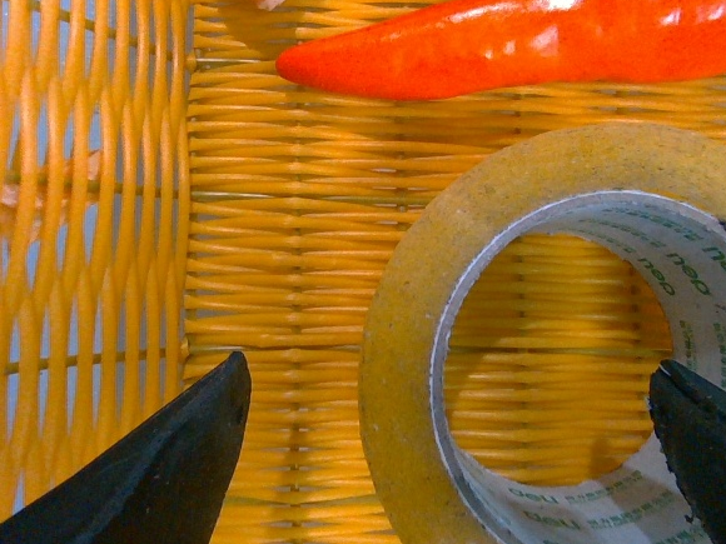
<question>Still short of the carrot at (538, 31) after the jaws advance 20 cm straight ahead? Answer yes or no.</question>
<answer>no</answer>
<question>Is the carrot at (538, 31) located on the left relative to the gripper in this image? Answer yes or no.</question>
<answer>no</answer>
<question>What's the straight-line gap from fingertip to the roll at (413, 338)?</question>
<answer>It's 10 mm.</answer>
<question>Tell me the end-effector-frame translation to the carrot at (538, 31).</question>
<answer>The gripper should go 27 mm right, 58 mm up and 66 mm forward.</answer>
